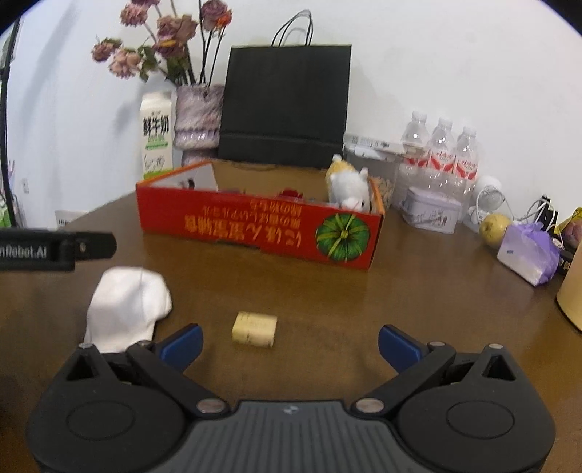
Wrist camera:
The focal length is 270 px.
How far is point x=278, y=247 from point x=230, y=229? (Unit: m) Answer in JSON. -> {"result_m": 0.063}
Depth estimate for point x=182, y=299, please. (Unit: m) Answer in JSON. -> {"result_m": 0.233}
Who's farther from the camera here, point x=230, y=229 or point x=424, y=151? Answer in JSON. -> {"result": "point x=424, y=151"}
